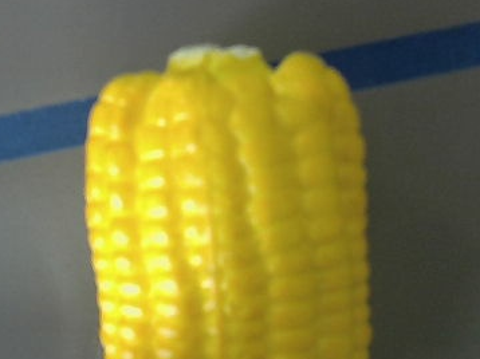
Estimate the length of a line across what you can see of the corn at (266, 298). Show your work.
Physical size ≈ 4.7 cm
Edges: (100, 304), (368, 295)
Apparent size = √((368 - 100)² + (304 - 295)²) = 268 px
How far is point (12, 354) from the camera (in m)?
0.152
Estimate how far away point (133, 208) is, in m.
0.100
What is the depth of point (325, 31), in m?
0.147
